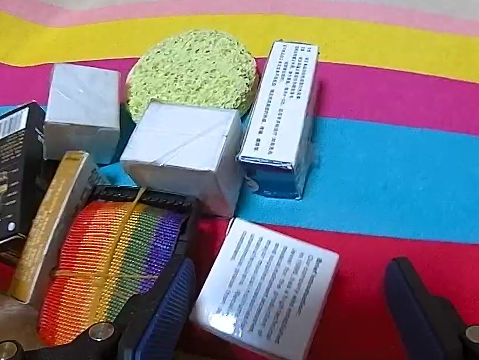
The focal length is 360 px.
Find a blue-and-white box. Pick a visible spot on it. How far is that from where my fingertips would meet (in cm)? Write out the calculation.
Where the fingertips would meet: at (291, 264), depth ~ 12.9 cm
Blue-and-white box: at (283, 114), depth ~ 15.3 cm
Forward = object depth - fingertip depth = 15.3 - 12.9 = 2.4 cm
Right of the fingertips ~ -0.3 cm
Down from the fingertips ~ -5.9 cm
Distance = sqrt(forward**2 + right**2 + down**2) = sqrt(2.4**2 + (-0.3)**2 + (-5.9)**2) = 6.4 cm
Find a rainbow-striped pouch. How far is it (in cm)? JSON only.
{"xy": [109, 259], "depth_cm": 12.1}
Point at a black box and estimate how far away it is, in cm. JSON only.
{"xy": [4, 178], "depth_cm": 13.6}
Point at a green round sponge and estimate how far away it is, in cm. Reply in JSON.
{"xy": [193, 70], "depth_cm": 19.3}
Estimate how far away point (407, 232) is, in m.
0.160
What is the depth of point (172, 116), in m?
0.146
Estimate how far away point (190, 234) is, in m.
0.133
